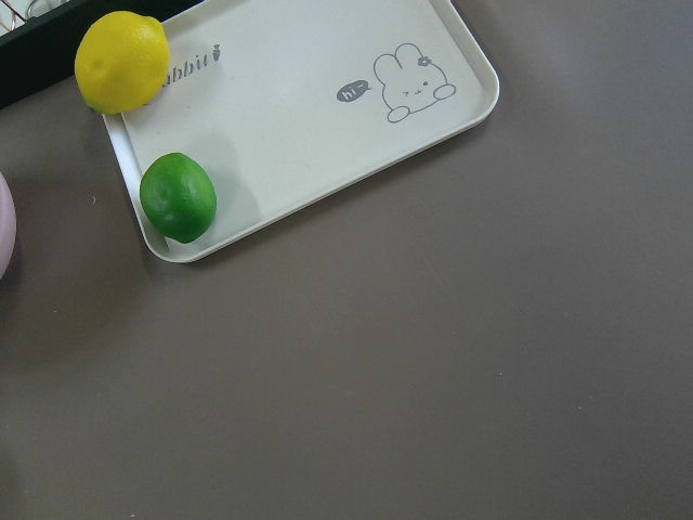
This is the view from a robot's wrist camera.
Prompt: what depth is point <525, 70> at
Tell me briefly.
Response: Looks like 40.1 centimeters.

Prompt: What's the z-distance of point <639, 88> from the camera? Tell me briefly.
Response: Estimated at 38.4 centimeters.

Prompt: Quick check: how far is point <574, 210> from point <432, 338>? Answer in a sentence.
Response: It comes to 14.0 centimeters.

Prompt: depth from camera for point <574, 210>
Tell me briefly.
Response: About 36.9 centimeters.

Prompt: Compute the norm of the vector from point <618, 236> to point <525, 70>. Tell me briefly.
Response: Best guess: 15.0 centimeters.

Prompt: What's the camera depth reading for point <408, 248>? Tell me briefly.
Response: Roughly 38.0 centimeters.

Prompt: depth from camera for point <432, 338>
Tell me briefly.
Response: Roughly 36.2 centimeters.

